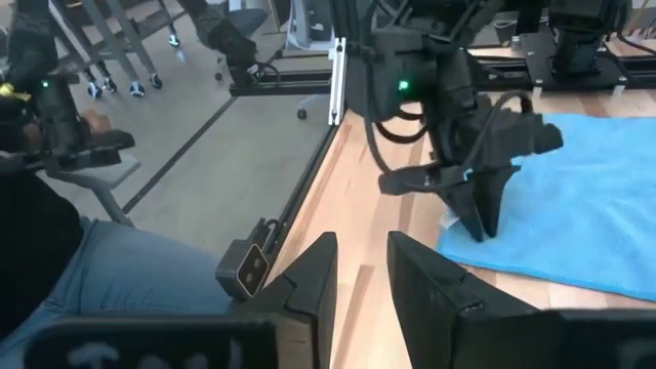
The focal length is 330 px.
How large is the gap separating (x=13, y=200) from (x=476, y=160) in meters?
0.691

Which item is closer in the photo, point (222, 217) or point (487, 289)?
point (487, 289)

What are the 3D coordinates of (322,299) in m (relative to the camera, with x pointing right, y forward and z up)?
(-0.002, 0.064, -0.022)

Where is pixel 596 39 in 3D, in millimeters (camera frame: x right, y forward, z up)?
(391, 486, 216)

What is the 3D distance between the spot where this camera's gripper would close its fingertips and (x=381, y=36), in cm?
23.8

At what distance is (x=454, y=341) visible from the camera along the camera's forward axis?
6.1 cm

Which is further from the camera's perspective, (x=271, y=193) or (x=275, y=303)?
(x=271, y=193)

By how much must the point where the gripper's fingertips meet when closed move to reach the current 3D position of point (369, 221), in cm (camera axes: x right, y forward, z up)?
(3.6, 29.4, -2.5)

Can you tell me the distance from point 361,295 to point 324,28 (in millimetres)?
1969

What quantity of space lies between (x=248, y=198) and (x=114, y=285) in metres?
1.128

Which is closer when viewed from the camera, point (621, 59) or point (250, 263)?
point (250, 263)

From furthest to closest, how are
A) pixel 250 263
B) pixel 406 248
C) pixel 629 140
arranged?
pixel 629 140 > pixel 250 263 > pixel 406 248

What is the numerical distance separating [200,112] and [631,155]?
105.00 inches

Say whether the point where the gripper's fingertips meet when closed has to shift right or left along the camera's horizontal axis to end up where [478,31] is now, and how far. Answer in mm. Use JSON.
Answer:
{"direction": "right", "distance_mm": 119}

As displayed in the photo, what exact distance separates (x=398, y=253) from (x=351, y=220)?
0.319 meters

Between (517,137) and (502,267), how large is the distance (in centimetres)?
13.2

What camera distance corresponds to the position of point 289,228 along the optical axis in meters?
0.414

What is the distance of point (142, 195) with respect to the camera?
75.87 inches

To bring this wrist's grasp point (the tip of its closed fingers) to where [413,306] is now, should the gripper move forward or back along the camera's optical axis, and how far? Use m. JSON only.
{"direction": "back", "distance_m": 0.028}

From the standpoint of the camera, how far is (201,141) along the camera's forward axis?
228.5cm

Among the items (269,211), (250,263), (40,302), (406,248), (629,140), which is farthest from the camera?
(269,211)

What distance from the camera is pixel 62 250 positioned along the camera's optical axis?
628mm

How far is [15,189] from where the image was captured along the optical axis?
539 mm

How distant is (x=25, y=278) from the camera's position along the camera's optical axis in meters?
0.557

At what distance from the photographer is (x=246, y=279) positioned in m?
0.327

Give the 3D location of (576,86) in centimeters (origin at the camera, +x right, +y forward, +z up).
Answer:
(38.1, 51.1, 15.4)

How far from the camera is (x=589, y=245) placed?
0.334 m
